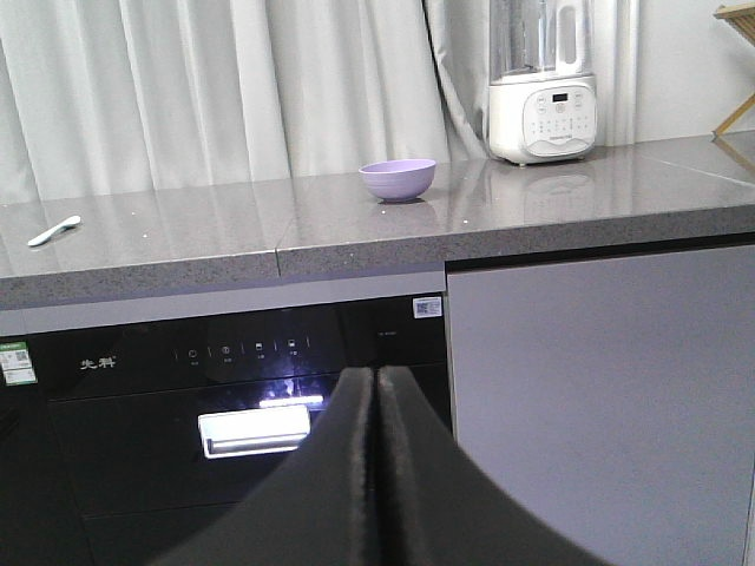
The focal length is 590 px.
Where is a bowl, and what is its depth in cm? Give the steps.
Location: (399, 179)
Endpoints: (363, 180), (432, 180)
Size in the image = 432 − 363 = 69 px
Real size ≈ 11.5 cm
Depth = focal length × real size / size in the image = 590 × 11.5 / 69 = 98.3 cm
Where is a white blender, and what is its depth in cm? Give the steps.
Location: (544, 109)
Endpoints: (490, 82), (595, 82)
Size in the image = 595 − 490 = 105 px
Real size ≈ 21.1 cm
Depth = focal length × real size / size in the image = 590 × 21.1 / 105 = 118.6 cm
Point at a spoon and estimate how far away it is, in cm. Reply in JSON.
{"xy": [72, 221], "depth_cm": 108.2}
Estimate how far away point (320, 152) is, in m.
1.413
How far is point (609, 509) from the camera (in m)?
0.957
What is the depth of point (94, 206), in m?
1.262
